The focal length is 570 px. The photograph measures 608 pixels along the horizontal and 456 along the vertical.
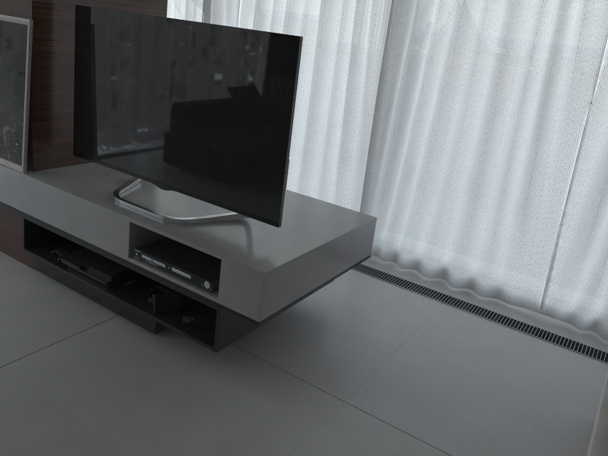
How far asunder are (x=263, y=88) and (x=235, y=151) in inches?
11.0

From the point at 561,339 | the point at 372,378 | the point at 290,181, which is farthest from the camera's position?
the point at 290,181

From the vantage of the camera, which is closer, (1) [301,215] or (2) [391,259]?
(1) [301,215]

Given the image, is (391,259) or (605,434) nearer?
(605,434)

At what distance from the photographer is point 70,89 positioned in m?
2.70

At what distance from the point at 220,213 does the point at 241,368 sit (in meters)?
0.64

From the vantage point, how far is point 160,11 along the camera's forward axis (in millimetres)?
2999

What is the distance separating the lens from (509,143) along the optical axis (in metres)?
2.88

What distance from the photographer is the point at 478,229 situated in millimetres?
3090

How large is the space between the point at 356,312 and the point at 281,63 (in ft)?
4.49

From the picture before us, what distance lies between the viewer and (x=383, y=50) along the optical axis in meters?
3.12

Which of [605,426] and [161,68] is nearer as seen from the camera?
[605,426]

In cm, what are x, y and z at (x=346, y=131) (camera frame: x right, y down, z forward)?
(26, -58, 338)

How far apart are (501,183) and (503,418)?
1235 millimetres

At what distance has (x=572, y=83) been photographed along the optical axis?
2.64 meters

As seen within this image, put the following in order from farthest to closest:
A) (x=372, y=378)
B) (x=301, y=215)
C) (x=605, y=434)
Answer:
(x=301, y=215)
(x=372, y=378)
(x=605, y=434)

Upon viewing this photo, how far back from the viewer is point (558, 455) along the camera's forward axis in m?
2.05

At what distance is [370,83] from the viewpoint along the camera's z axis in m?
3.24

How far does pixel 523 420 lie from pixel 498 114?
146 centimetres

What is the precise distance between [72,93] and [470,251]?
2223 millimetres

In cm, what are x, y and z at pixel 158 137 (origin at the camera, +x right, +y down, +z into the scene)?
(-62, -38, 238)

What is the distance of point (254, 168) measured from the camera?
6.99 ft

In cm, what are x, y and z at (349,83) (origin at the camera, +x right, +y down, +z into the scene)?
(27, -85, 327)
